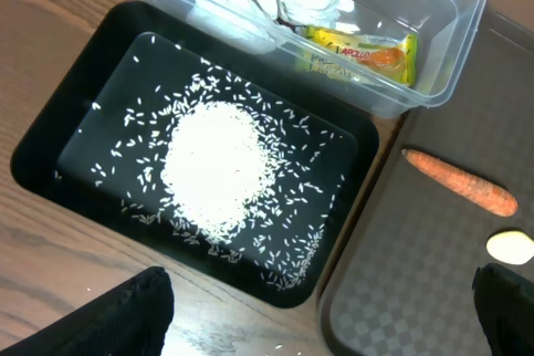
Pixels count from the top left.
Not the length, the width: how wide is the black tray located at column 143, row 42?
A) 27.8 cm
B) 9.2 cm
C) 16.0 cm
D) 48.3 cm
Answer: A
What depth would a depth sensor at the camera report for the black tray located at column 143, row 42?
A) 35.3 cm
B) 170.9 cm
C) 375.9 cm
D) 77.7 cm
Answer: A
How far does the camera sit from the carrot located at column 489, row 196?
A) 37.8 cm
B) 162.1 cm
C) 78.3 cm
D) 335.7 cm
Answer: A
